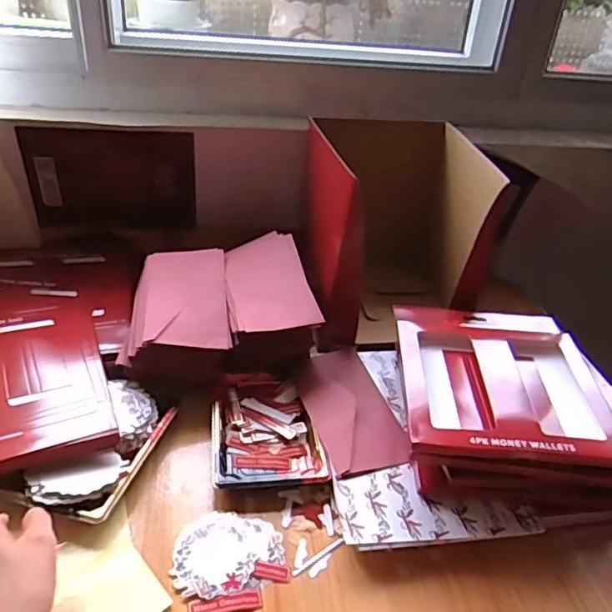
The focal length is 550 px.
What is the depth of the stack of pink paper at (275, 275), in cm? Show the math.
Edge pixels: (274, 231), (274, 331)
Actual size ≈ 12.5 cm
Size in pixels = 331 − 231 = 100 px
Distance = focal length × actual size ÷ size in pixels = 550 × 12.5 ÷ 100 = 68.8 cm
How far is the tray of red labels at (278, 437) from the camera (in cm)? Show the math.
Edge pixels: (211, 464), (328, 464)
Actual size ≈ 12.6 cm
Size in pixels = 328 − 211 = 117 px
Distance = focal length × actual size ÷ size in pixels = 550 × 12.6 ÷ 117 = 59.2 cm
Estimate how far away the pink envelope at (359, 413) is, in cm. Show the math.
Edge pixels: (325, 353), (377, 469)
Actual size ≈ 14.0 cm
Size in pixels = √((377 − 325)² + (469 − 353)²) = 127 px
Distance = focal length × actual size ÷ size in pixels = 550 × 14.0 ÷ 127 = 60.6 cm
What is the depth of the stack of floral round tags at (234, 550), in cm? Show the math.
Edge pixels: (172, 555), (285, 555)
Actual size ≈ 9.9 cm
Size in pixels = 285 − 172 = 113 px
Distance = focal length × actual size ÷ size in pixels = 550 × 9.9 ÷ 113 = 48.2 cm
